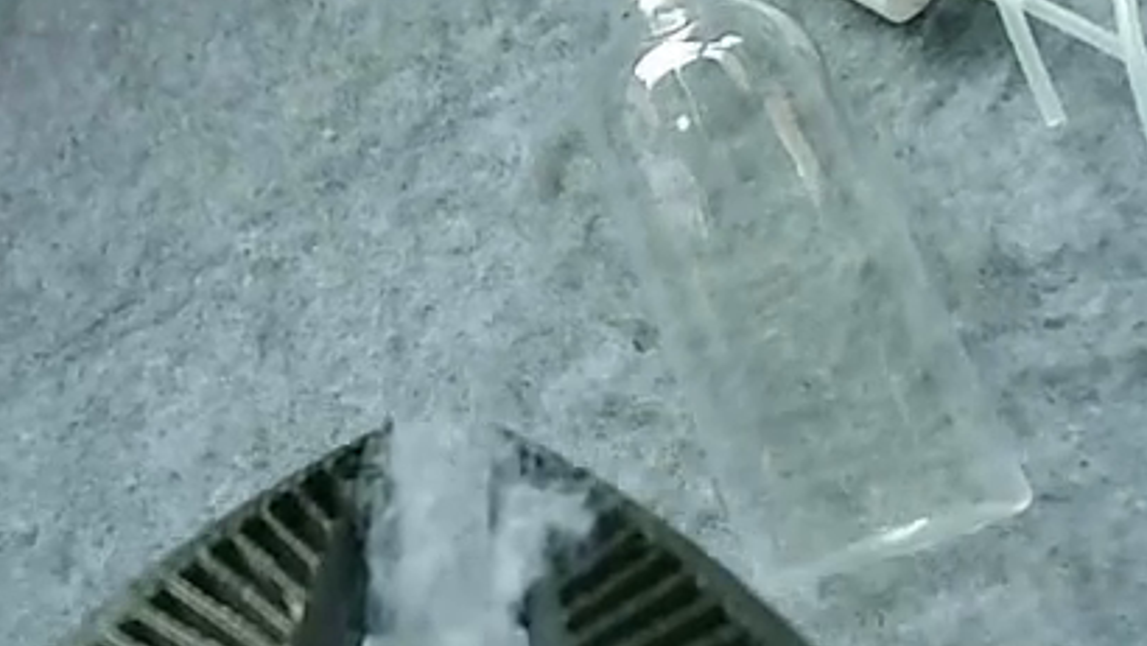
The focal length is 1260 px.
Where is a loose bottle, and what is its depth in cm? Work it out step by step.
Pixel: (787, 295)
Opposite edges: (644, 290), (898, 196)
Size in pixels = sqrt((898 - 644)^2 + (290 - 196)^2) = 271 px
Real size ≈ 4.5 cm
Distance from the camera = focal length * real size / size in pixels = 1260 * 4.5 / 271 = 20.9 cm
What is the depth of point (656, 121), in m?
0.23
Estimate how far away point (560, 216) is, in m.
0.23
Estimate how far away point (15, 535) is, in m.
0.29
